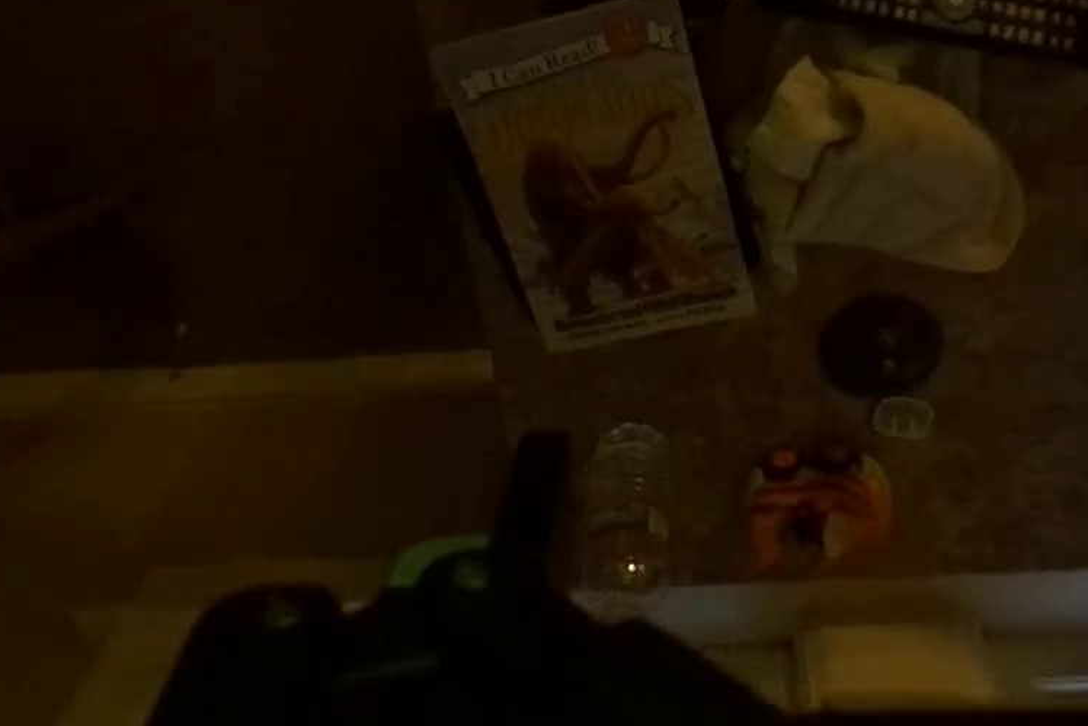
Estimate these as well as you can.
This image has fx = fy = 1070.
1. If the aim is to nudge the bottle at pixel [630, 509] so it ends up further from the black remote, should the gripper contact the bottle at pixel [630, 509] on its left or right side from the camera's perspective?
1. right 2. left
1
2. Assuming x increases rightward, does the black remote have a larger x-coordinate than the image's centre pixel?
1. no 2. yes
2
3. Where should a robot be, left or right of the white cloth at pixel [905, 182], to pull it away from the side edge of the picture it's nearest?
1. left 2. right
1
